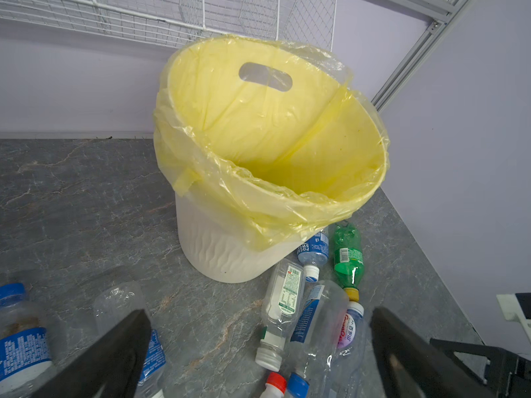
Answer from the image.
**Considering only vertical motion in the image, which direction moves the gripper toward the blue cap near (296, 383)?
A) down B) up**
A

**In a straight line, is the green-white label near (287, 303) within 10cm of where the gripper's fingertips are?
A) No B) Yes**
A

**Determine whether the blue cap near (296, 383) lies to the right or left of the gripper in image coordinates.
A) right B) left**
A

